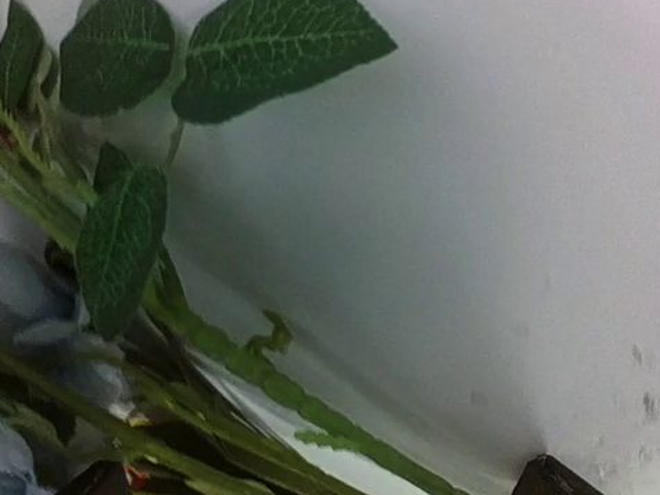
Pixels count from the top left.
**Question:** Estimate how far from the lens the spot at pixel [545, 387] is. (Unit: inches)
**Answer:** 3 inches

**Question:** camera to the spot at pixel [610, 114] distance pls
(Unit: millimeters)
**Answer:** 63 millimeters

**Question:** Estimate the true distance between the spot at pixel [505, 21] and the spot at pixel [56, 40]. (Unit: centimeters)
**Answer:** 11 centimeters

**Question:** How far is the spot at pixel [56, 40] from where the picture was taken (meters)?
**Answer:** 0.11 meters

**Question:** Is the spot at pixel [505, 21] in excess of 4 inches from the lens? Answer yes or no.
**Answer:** no

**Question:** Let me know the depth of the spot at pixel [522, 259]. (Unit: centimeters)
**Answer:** 8 centimeters

